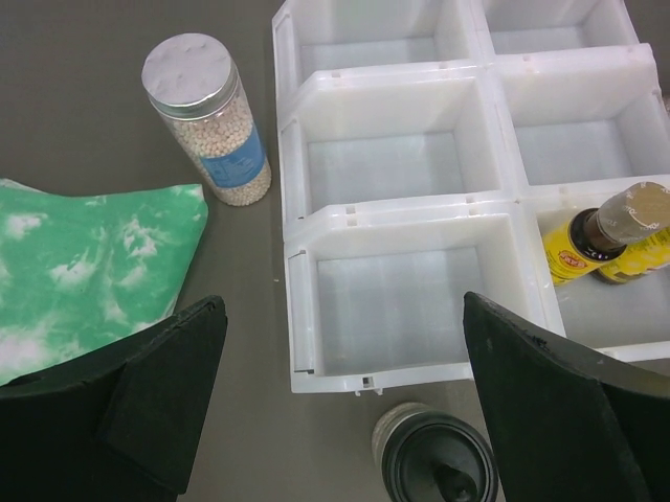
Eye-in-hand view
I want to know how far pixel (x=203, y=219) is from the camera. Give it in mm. Close to 343 mm.
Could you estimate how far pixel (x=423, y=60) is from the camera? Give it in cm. Estimated at 43.3 cm.
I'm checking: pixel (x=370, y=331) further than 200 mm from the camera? Yep
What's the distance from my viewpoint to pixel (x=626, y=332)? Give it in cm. It's roughly 34.7 cm from the lens.
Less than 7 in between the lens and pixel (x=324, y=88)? Nope
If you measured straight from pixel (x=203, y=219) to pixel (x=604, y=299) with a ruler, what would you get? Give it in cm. Estimated: 35.4 cm.
